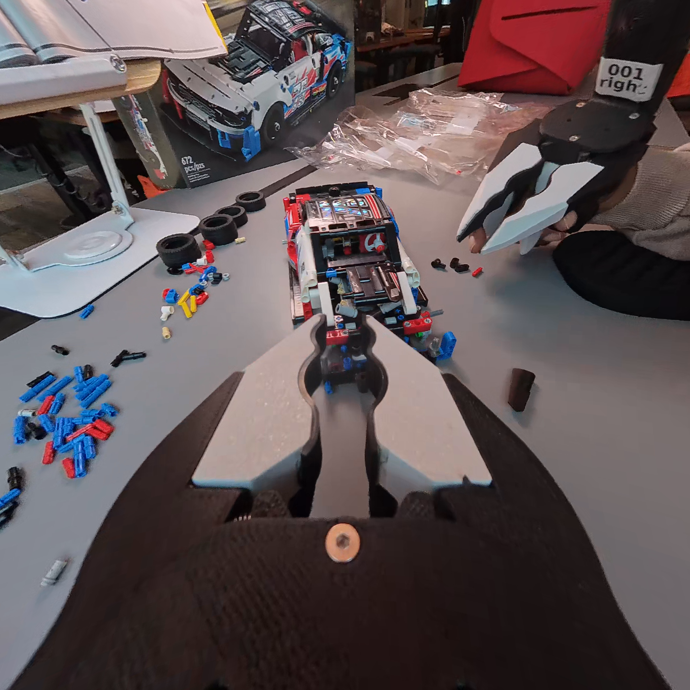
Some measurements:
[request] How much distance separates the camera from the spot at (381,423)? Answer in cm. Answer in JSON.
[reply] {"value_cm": 7.8}
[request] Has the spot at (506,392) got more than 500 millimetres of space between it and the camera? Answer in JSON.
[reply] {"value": false}
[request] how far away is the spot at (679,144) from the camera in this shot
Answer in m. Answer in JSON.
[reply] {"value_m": 0.476}
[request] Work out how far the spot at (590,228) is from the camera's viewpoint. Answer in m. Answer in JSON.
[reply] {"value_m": 0.352}
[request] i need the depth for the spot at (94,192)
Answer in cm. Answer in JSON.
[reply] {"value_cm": 218.2}
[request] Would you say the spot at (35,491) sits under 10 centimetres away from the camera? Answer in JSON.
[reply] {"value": false}
